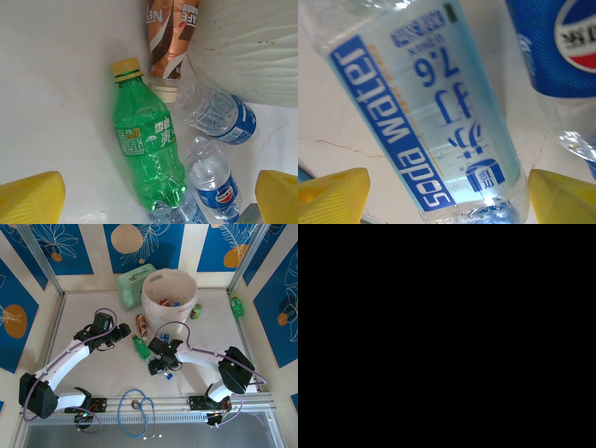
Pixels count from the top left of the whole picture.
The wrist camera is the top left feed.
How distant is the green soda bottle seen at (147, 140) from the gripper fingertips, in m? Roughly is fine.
0.13 m.
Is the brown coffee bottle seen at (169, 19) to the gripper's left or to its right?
Easy: right.
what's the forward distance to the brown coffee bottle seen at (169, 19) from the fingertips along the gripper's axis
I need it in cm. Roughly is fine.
Something like 18 cm.
